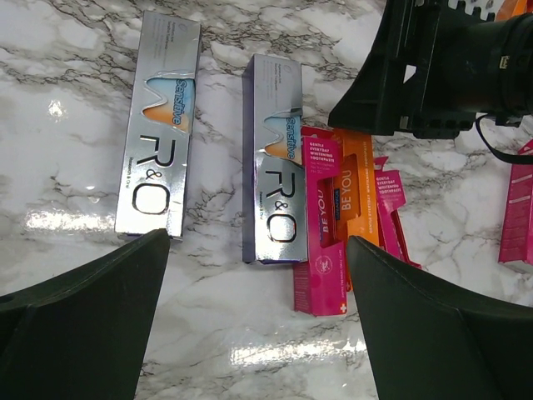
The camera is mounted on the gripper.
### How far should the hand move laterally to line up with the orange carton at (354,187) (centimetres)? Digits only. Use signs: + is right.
8.8

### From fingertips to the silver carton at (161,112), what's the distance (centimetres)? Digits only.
15.8

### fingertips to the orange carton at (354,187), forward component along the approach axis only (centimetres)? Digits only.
12.9

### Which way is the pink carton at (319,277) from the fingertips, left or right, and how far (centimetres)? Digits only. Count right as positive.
4.9

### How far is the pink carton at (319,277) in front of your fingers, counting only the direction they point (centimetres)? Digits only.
4.8

